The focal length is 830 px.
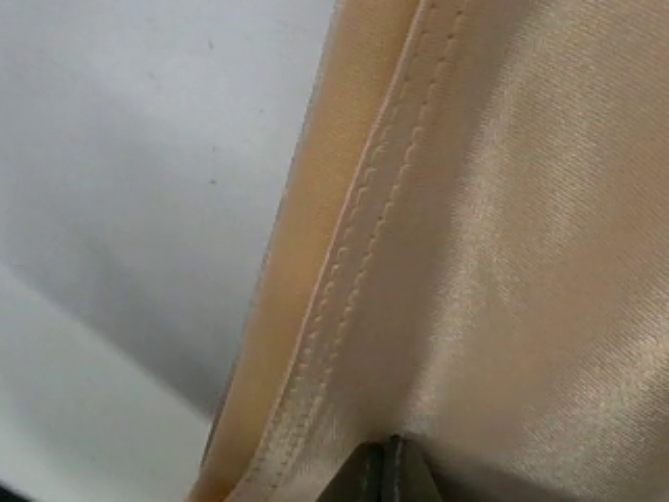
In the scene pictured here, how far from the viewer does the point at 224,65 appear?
0.524 ft

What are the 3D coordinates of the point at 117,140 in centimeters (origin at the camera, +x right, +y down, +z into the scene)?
(-4.5, -2.3, 18.3)

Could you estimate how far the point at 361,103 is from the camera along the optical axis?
13.7 centimetres

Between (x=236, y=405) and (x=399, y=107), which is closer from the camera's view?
(x=399, y=107)

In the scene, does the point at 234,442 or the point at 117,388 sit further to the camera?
the point at 117,388

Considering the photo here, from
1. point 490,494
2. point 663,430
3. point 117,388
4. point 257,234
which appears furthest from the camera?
point 117,388

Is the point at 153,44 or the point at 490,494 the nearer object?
the point at 490,494

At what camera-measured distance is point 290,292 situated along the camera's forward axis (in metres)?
0.15

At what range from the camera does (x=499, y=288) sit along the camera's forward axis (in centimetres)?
12.9

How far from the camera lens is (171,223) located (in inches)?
6.98

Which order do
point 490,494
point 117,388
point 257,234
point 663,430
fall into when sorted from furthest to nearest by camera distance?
point 117,388 > point 257,234 > point 490,494 > point 663,430

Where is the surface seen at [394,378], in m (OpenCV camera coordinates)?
(0.011, 0.022, 0.143)

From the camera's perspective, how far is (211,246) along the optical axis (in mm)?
171

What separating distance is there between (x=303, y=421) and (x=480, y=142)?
0.206 ft

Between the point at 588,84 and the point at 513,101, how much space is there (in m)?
0.01

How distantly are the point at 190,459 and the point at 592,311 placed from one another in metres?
0.11

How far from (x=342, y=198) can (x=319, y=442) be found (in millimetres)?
47

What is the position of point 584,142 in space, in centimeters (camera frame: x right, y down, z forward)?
(3.5, -1.5, 11.7)

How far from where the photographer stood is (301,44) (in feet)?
0.48

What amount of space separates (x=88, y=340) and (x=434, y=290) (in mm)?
102

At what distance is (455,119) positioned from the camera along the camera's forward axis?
0.13 m

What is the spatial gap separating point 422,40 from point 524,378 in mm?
54

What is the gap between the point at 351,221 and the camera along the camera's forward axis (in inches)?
5.53
